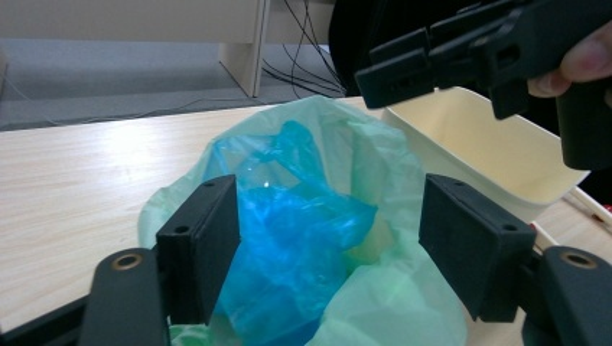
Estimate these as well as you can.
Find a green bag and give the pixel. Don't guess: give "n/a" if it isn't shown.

(361, 144)

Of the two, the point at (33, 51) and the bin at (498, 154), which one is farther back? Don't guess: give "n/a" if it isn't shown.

the point at (33, 51)

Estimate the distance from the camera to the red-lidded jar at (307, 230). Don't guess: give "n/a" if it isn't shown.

n/a

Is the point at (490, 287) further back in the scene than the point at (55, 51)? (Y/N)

N

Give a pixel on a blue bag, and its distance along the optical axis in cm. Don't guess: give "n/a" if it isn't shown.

(289, 216), 19.6 cm

